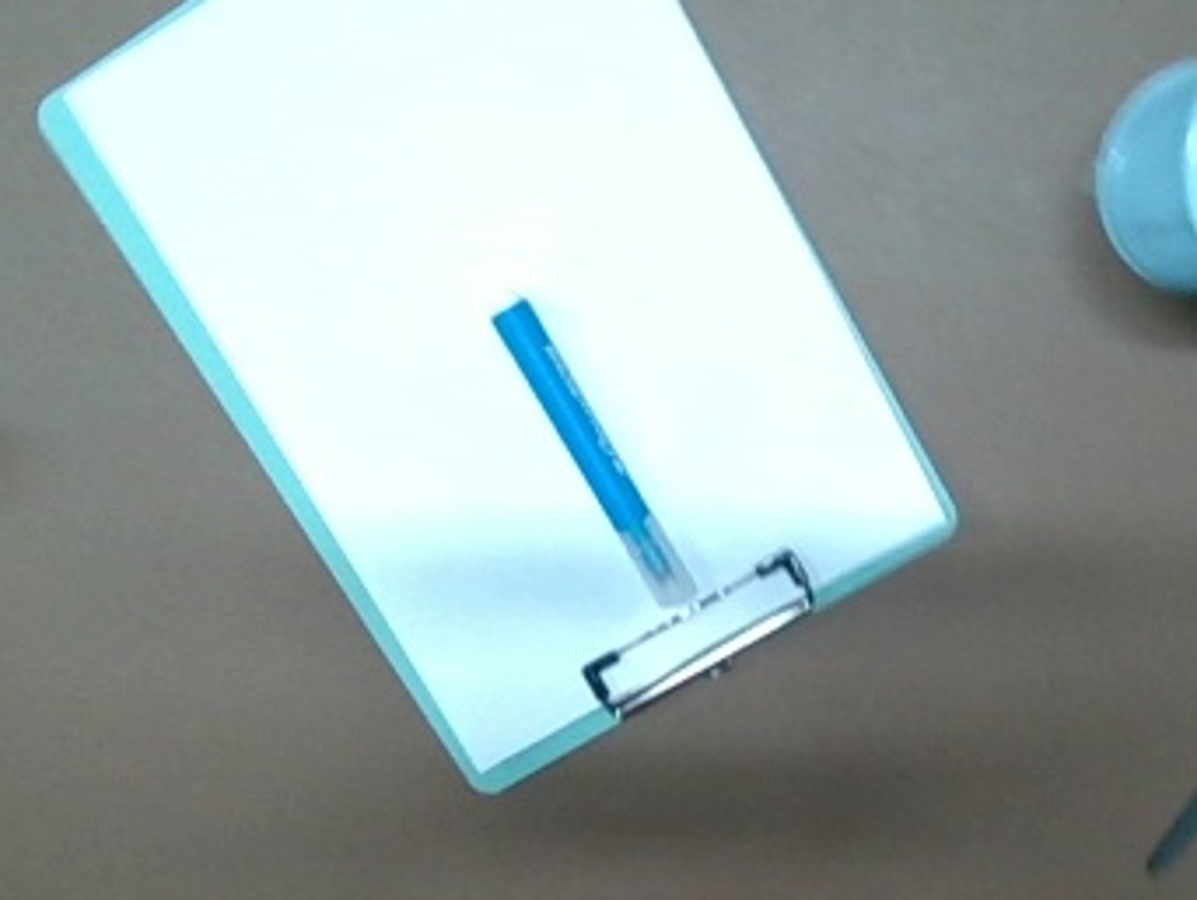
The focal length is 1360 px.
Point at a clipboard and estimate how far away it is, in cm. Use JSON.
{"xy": [446, 117], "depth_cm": 49.1}
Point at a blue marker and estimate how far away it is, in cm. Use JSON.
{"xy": [523, 337], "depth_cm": 49.8}
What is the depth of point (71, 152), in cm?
49.6
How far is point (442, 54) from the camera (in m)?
0.485
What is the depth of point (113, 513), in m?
0.527
